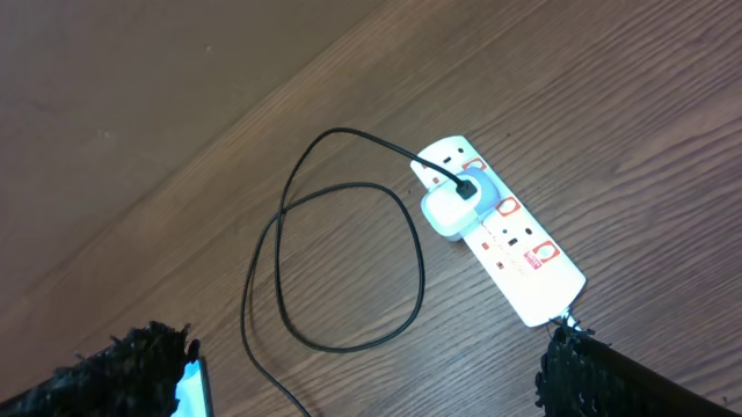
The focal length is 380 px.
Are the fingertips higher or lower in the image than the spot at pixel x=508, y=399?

Higher.

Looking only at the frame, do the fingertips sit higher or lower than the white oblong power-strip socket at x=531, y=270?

Lower.

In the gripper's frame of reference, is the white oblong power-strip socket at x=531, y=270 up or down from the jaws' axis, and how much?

Down: 11.8 cm.

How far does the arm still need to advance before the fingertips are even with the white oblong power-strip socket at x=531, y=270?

20.8 cm.

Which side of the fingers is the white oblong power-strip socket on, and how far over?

Right: 14.4 cm.

